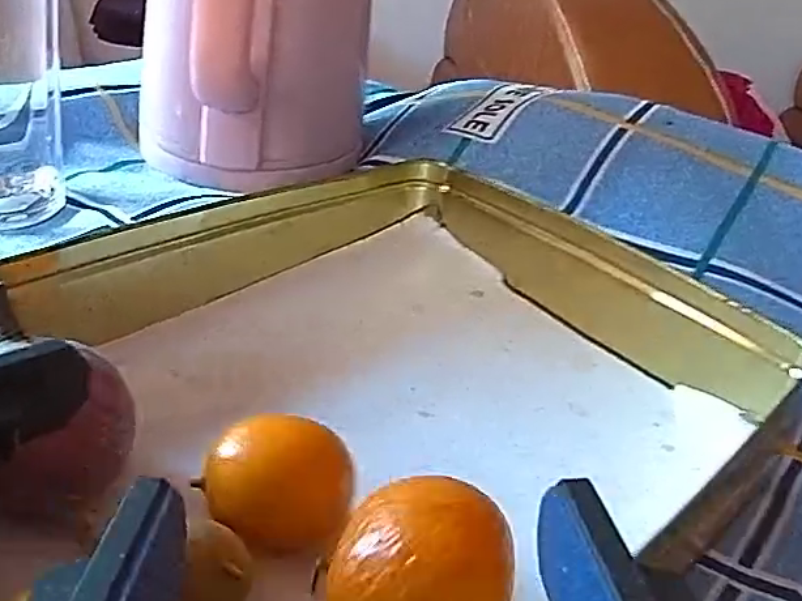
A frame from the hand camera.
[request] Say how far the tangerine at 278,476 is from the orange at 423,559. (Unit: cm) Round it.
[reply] 6
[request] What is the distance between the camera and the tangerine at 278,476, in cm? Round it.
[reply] 20
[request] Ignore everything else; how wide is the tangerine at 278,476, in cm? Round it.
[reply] 4
